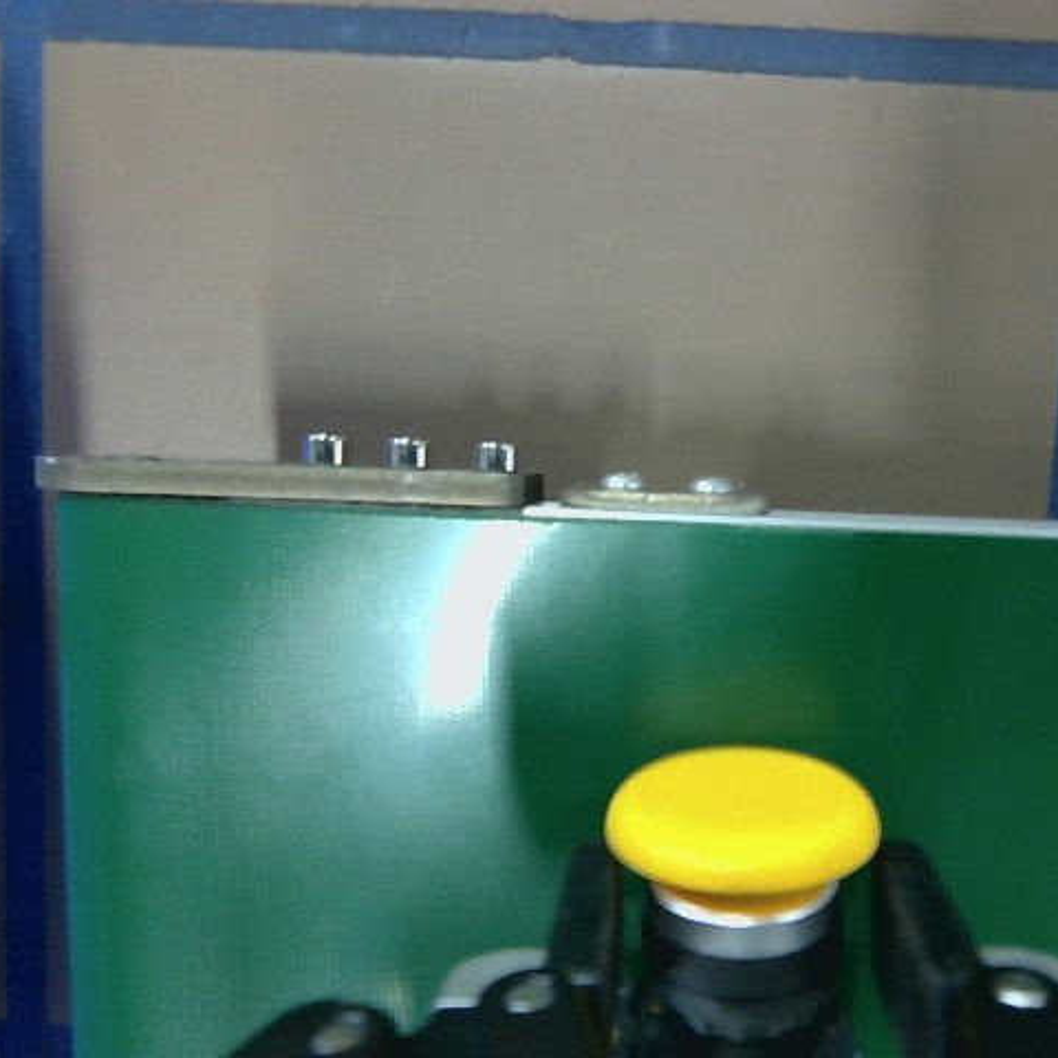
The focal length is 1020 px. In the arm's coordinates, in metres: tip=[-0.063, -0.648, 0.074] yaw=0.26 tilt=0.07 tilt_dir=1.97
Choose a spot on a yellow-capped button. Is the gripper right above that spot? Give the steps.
Yellow-capped button: pixel (741, 810)
Spot straight below the gripper: (761, 899)
Gap right in the image ≈ -0.004 m
Gap up in the image ≈ 0.018 m
Image right, in the arm's axes = (cos(yaw), sin(yaw)) = (cos(0.26), sin(0.26)) = (0.966, 0.257)
Image up, in the arm's axes = (-sin(yaw), cos(yaw)) = (-0.257, 0.966)
Move = gap right × image right + gap up × image up = -0.004 × (0.966, 0.257) + 0.018 × (-0.257, 0.966) = (-0.008, 0.016) m
New position = tip + move = (-0.063, -0.648) + (-0.008, 0.016) = (-0.071, -0.632) m
Length of the move = √((-0.008)² + 0.016²) = 0.018 m
Lined up (within 0.02 m)? 0.018 < 0.02, so yes
